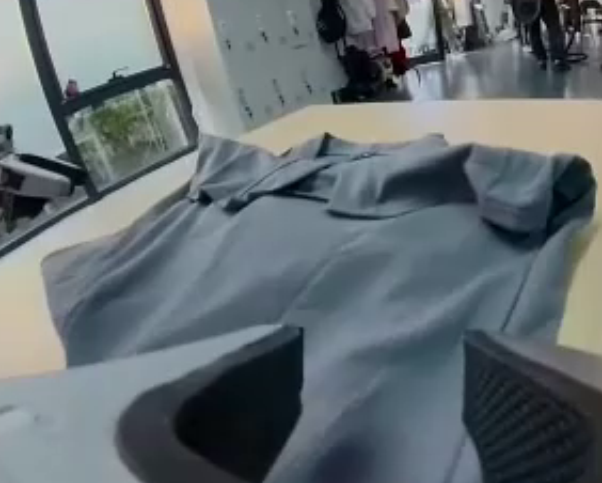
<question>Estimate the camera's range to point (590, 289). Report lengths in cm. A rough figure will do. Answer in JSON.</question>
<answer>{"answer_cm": 16}</answer>
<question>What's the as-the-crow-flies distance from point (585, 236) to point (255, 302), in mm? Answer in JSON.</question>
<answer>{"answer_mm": 264}</answer>
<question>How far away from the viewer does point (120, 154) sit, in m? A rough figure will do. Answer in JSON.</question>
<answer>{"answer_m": 2.26}</answer>
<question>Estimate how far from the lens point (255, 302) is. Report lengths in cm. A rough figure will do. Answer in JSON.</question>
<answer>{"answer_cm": 24}</answer>
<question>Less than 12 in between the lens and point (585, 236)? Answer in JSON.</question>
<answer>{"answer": true}</answer>
